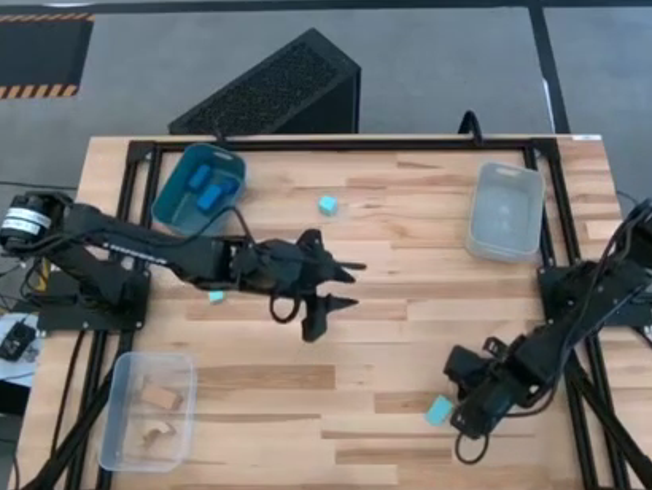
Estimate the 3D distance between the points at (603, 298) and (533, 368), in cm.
14.3
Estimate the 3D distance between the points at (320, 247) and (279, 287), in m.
0.089
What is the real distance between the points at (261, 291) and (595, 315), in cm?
47.5
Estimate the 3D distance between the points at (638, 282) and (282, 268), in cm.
46.4
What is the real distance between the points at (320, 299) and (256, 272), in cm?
13.4
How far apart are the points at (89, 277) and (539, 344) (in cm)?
71.3
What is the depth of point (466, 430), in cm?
83.7
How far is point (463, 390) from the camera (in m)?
0.896
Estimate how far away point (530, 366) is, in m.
0.729
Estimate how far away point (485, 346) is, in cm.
91.9
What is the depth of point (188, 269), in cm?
71.8
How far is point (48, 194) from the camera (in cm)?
68.6
